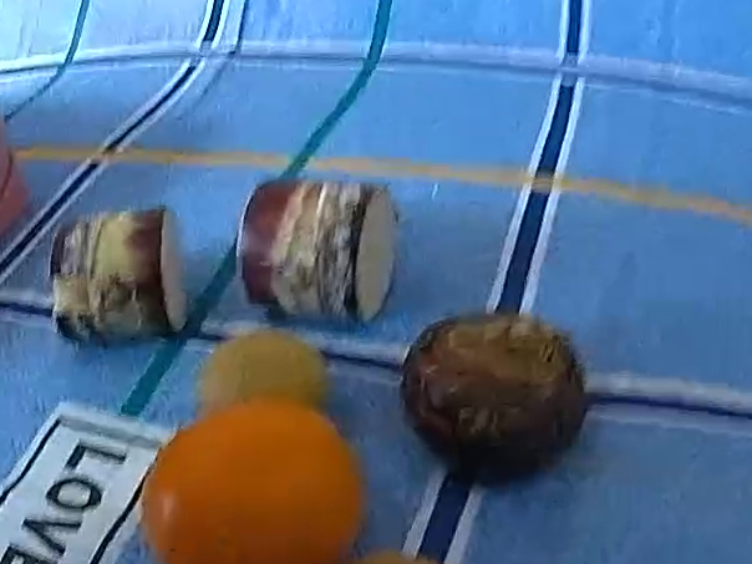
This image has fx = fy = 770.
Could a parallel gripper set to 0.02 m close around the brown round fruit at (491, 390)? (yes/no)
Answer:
No.
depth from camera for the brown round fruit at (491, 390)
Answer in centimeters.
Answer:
14.1 cm.
